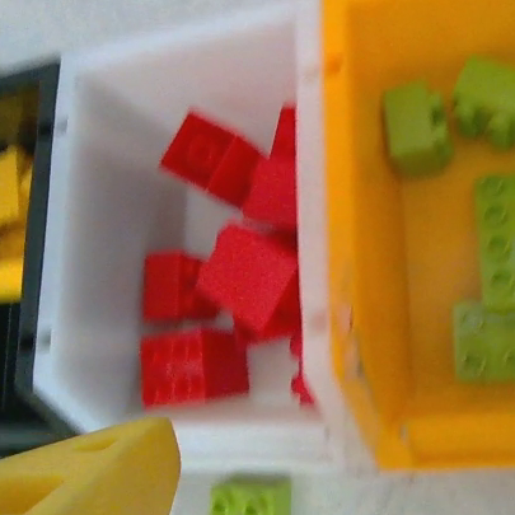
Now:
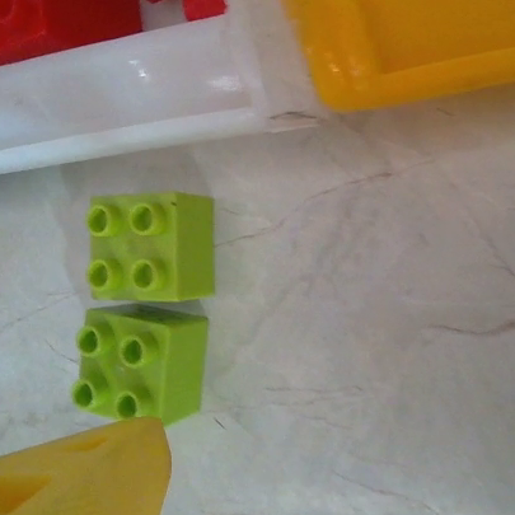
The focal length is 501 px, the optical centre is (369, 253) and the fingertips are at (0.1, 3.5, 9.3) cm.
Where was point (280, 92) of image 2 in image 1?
[354, 460]
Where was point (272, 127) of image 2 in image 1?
[345, 473]
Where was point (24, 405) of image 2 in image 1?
out of view
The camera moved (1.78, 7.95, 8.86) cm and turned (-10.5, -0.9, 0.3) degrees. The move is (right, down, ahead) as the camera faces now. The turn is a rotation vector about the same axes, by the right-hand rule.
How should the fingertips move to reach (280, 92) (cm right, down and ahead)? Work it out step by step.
Match in image 1: (354, 460)
Lens distortion: small
Without the rotation = (354, 460) rotated by (10.5, 0.9, -0.3) degrees = (363, 359)
Parallax in y = 359 − 92 = 267 px
Pixels from centre = 359 − 253 = 106 px
Depth = (focal length × move down − pixels from centre × move ahead) / parallax = (501 × 7.95 − 106 × 8.86) / 267 = (3982.95 − 939.16) / 267 = 3043.79 / 267 = 11.4 cm
Right of the camera = (x − centre x) × depth / focal length = (280 − 369) × 11.4 / 501 = -2.0 cm
Down from the camera = (y − centre y) × depth / focal length = (92 − 253) × 11.4 / 501 = -3.7 cm
Offset = (right, down, depth) − fingertips = (-2.0, -3.7, 11.4) − (0.1, 3.5, 9.3) = (-2.1, -7.2, 2.1) cm
Between the fingers? no
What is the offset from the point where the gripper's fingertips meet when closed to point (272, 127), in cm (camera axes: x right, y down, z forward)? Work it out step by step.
Match in image 1: (345, 473)
Lens distortion: small
Without the rotation = (345, 473) rotated by (10.5, 0.9, -0.3) degrees = (355, 371)
Parallax in y = 371 − 127 = 244 px
Pixels from centre = 371 − 253 = 118 px
Depth = (focal length × move down − pixels from centre × move ahead) / parallax = (501 × 7.95 − 118 × 8.86) / 244 = (3982.95 − 1045.48) / 244 = 2937.47 / 244 = 12.0 cm
Right of the camera = (x − centre x) × depth / focal length = (272 − 369) × 12.0 / 501 = -2.3 cm
Down from the camera = (y − centre y) × depth / focal length = (127 − 253) × 12.0 / 501 = -3.0 cm
Offset = (right, down, depth) − fingertips = (-2.3, -3.0, 12.0) − (0.1, 3.5, 9.3) = (-2.4, -6.5, 2.7) cm
Between the fingers? no
